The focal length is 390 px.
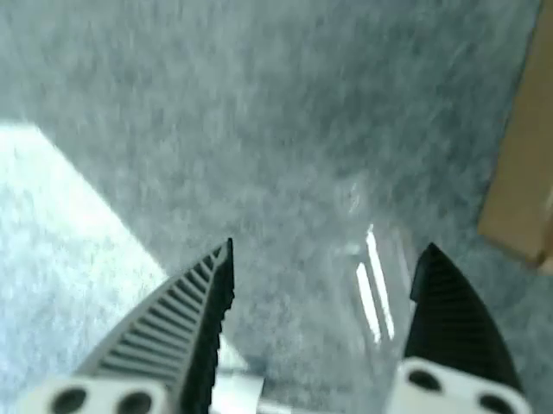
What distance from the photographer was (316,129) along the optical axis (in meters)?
0.183

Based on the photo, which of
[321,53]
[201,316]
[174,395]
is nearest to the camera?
[174,395]

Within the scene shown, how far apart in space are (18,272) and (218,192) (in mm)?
115

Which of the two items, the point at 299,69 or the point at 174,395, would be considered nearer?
the point at 174,395

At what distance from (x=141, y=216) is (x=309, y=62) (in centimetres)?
10.8

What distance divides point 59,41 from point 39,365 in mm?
169

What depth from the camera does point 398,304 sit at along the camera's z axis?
19.2 cm

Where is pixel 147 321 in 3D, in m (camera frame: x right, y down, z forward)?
(-0.031, 0.027, 0.095)

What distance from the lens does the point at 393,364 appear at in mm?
199

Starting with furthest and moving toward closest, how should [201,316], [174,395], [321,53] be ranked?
[321,53]
[201,316]
[174,395]

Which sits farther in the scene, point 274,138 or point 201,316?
point 274,138

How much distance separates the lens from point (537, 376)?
0.196m

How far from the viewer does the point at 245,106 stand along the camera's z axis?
0.596 feet

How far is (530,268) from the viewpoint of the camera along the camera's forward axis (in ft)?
0.610

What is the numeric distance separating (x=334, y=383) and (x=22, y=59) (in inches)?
8.83

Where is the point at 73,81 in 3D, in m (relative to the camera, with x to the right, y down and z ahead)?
(-0.098, -0.062, 0.190)

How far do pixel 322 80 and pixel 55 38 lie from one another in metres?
0.129

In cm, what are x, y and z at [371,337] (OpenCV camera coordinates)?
(4.9, 6.5, 19.7)

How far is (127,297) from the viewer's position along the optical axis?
0.200 meters

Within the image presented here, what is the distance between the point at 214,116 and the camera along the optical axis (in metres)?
0.184

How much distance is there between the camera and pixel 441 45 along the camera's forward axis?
0.175 meters

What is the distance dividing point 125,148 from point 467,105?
0.532 ft

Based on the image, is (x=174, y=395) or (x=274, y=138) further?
(x=274, y=138)
